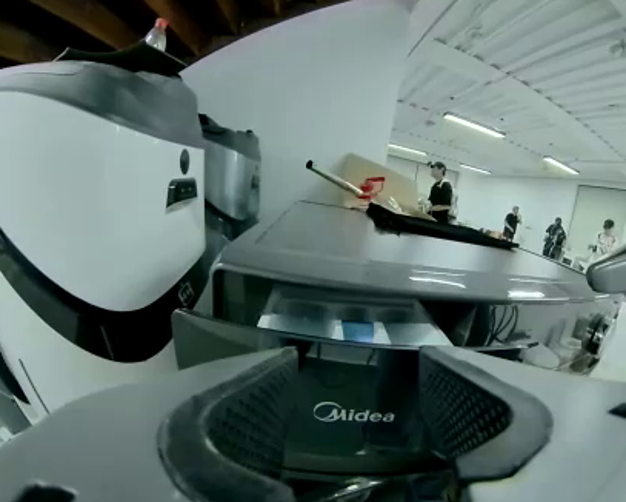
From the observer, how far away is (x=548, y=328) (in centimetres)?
16.0

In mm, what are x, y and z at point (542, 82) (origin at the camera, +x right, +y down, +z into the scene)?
(2408, -1859, 1374)

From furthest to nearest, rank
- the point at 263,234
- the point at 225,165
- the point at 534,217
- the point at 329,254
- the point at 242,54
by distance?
the point at 534,217 → the point at 242,54 → the point at 225,165 → the point at 263,234 → the point at 329,254

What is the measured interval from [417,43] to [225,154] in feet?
6.885

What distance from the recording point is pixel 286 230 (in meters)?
0.287

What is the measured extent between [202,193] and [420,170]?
4.778 m

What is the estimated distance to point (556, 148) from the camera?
2.534 meters

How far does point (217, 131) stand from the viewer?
89.3cm

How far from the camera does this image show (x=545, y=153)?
2.901 meters

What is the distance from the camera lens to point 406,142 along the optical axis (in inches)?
157.87

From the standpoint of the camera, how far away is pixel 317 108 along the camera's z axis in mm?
1342

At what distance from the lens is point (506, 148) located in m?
3.240

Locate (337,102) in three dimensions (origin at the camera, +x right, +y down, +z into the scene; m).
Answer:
(0.129, -0.964, 1.335)

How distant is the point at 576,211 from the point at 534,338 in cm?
585.8

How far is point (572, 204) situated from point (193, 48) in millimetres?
6379

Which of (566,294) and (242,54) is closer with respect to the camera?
(566,294)

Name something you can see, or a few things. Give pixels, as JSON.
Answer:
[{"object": "Midea logo", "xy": [351, 414]}]
